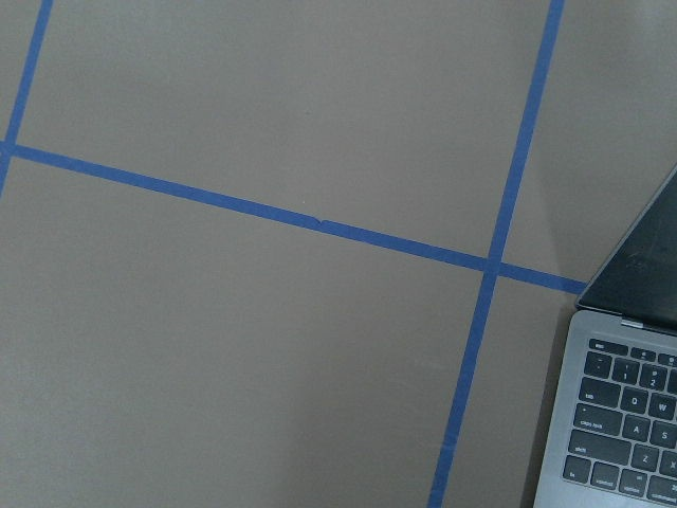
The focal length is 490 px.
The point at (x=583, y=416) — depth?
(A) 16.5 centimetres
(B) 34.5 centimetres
B
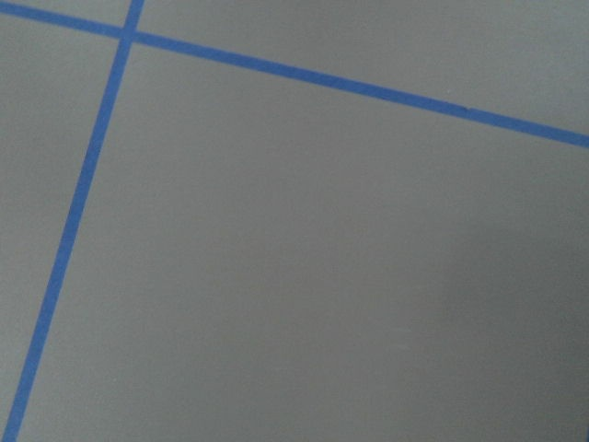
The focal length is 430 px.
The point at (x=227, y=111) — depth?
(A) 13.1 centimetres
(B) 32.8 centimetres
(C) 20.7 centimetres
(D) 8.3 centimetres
B
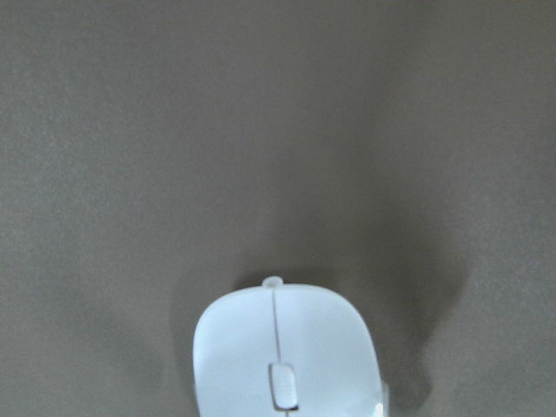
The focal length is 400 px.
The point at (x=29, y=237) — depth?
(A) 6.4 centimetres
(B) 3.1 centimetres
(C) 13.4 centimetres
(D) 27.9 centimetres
C
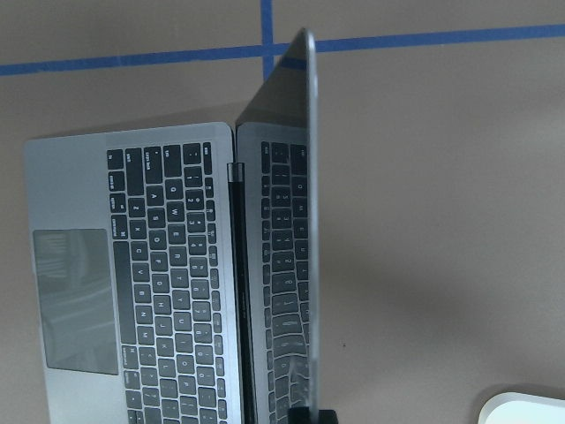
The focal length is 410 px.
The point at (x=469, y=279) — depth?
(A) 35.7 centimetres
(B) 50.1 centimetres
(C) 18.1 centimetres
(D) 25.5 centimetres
A
